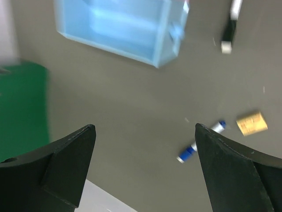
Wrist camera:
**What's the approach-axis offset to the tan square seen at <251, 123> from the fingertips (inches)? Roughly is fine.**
The tan square seen at <251, 123> is 2 inches ahead.

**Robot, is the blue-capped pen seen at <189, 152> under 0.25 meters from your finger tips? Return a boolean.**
True

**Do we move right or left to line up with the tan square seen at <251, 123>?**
Easy: right.

